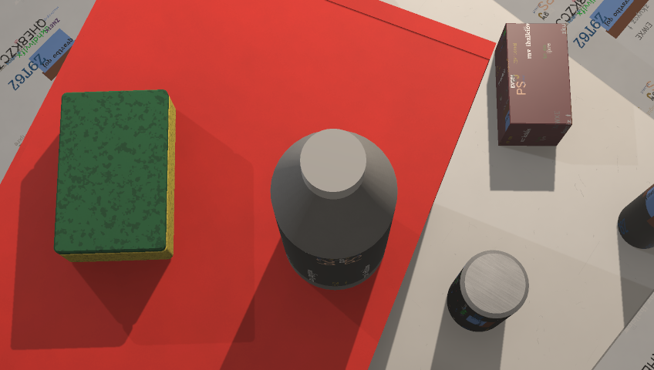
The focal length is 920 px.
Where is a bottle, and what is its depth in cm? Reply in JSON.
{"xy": [334, 206], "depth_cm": 43.4}
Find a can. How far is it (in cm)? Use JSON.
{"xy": [487, 290], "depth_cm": 87.7}
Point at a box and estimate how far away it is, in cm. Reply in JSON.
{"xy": [533, 85], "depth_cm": 98.1}
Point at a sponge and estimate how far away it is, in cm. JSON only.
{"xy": [116, 176], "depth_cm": 55.9}
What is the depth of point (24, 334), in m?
0.566
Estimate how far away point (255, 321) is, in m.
0.567
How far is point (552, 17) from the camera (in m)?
1.803
